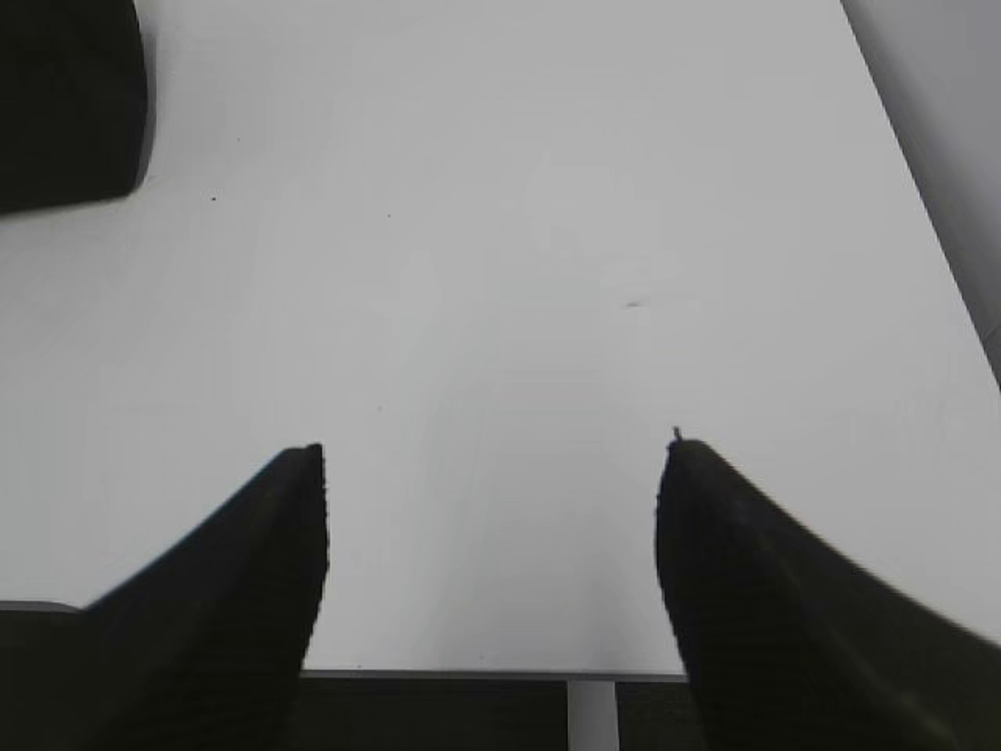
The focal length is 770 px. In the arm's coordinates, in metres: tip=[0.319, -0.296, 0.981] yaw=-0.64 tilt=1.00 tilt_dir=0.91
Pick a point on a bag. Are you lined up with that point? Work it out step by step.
Bag: at (63, 94)
Going straight down, the gripper lands at: (478, 699)
Gap right in the image ≈ -0.201 m
Gap up in the image ≈ 0.268 m
Image right, in the arm's axes = (cos(yaw), sin(yaw)) = (cos(-0.64), sin(-0.64)) = (0.802, -0.597)
Image up, in the arm's axes = (-sin(yaw), cos(yaw)) = (0.597, 0.802)
Move = gap right · image right + gap up · image up = -0.201 · (0.802, -0.597) + 0.268 · (0.597, 0.802) = (-0.001, 0.335) m
Target = tip + move = (0.319, -0.296) + (-0.001, 0.335) = (0.318, 0.039) m
Length of the move = √((-0.001)² + 0.335²) = 0.335 m
Lined up (within 0.02 m)? 0.335 ≥ 0.02, so no
